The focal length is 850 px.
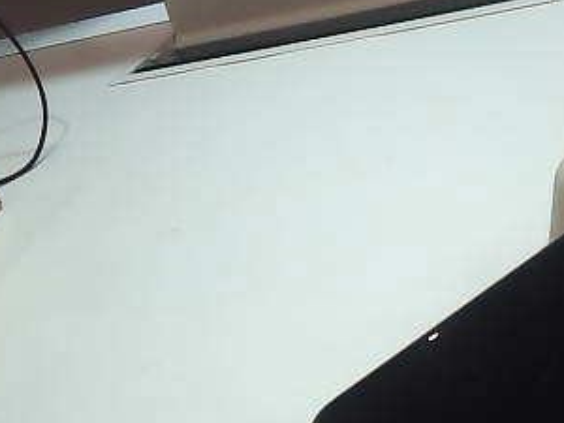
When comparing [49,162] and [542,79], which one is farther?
[49,162]

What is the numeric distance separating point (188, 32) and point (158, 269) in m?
0.439

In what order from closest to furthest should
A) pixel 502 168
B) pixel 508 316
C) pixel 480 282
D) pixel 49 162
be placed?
1. pixel 508 316
2. pixel 480 282
3. pixel 502 168
4. pixel 49 162

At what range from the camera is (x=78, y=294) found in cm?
47.2

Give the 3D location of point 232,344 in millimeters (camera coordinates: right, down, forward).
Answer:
(-22, 59, 379)

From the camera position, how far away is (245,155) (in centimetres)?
55.8

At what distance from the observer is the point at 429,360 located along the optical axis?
0.262 m

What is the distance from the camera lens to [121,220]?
534mm

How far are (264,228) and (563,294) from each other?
238 millimetres

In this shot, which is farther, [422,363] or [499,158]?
[499,158]

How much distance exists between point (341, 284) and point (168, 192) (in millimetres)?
190

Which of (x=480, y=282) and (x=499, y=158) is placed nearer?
(x=480, y=282)

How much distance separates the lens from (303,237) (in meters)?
0.439

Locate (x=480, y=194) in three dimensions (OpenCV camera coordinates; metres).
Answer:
(0.097, -0.009, 0.414)

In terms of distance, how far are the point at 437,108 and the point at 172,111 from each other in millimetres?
235

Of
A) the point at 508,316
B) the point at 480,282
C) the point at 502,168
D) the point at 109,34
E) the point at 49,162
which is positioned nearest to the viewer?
the point at 508,316

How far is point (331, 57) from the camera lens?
0.664 metres

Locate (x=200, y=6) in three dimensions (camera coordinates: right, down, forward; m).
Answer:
(-0.073, -0.189, 0.843)

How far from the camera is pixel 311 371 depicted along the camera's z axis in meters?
0.341

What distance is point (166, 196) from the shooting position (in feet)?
1.786

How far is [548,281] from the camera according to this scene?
25.0 cm

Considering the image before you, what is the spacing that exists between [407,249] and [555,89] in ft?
0.524

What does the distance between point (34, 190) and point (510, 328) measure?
0.451 meters
